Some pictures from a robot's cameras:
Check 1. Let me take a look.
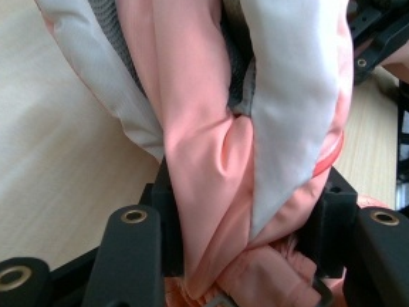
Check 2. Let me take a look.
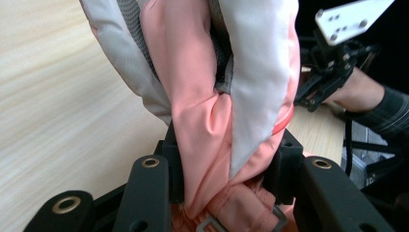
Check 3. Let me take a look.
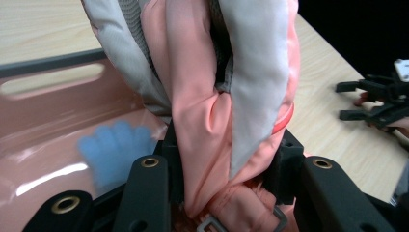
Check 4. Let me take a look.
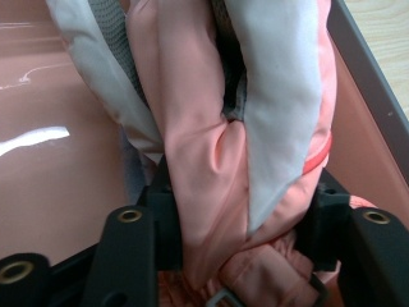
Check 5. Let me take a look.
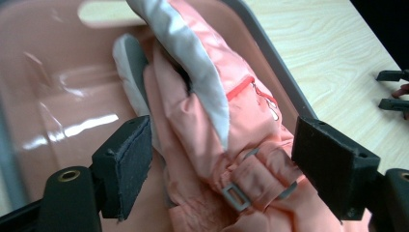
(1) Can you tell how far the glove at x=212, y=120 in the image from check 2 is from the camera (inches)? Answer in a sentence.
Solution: The depth of the glove at x=212, y=120 in the image from check 2 is 2.9 inches.
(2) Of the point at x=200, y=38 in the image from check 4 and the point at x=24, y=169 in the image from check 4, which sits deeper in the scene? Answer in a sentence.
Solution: Given the point at x=200, y=38 in the image from check 4 and the point at x=24, y=169 in the image from check 4, the farther one from the lens is the point at x=24, y=169 in the image from check 4.
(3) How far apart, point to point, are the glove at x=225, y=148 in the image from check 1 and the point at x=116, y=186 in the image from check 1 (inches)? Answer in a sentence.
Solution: The distance separating the glove at x=225, y=148 in the image from check 1 and the point at x=116, y=186 in the image from check 1 is roughly 3.5 inches.
